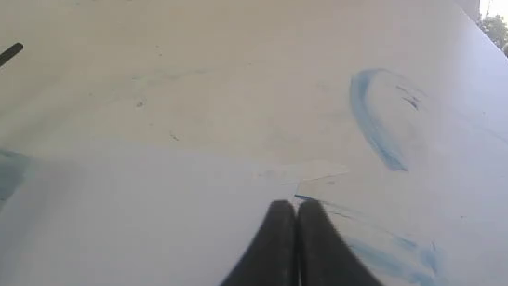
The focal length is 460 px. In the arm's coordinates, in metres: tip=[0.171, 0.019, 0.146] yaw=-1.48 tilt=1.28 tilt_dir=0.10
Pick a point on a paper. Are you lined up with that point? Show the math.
Paper: pixel (130, 227)
Spot straight below the gripper: below the picture
Error right in the picture ≈ -0.109 m
Error up in the picture ≈ 0.129 m
Picture right, in the arm's axes = (cos(yaw), sin(yaw)) = (cos(-1.48), sin(-1.48)) = (0.091, -0.996)
Picture up, in the arm's axes = (-sin(yaw), cos(yaw)) = (0.996, 0.091)
Move = error right × picture right + error up × picture up = -0.109 × (0.091, -0.996) + 0.129 × (0.996, 0.091) = (0.119, 0.120) m
New position = tip + move = (0.171, 0.019) + (0.119, 0.120) = (0.290, 0.139) m
Length of the move = √(0.119² + 0.120²) = 0.169 m
Lined up (within 0.02 m)? 0.169 ≥ 0.02, so no
